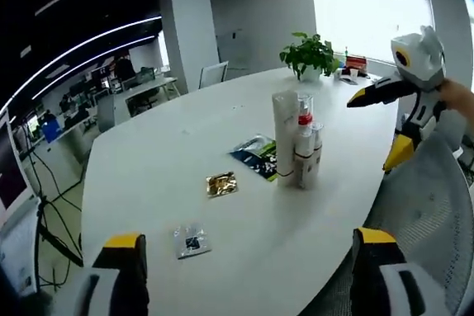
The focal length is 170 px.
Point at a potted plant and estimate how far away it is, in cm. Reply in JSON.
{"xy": [311, 58], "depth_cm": 88.4}
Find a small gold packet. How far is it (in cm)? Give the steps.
Pixel: (223, 184)
Edge pixels: (208, 188), (236, 181)
Size in the image = sqrt((236 - 208)**2 + (188 - 181)**2) = 29 px
Actual size ~ 6.2 cm
Distance = focal length * actual size / size in the image = 170 * 6.2 / 29 = 36.3 cm
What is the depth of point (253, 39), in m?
2.702
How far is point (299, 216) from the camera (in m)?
0.279
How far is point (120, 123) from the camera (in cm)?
176.7
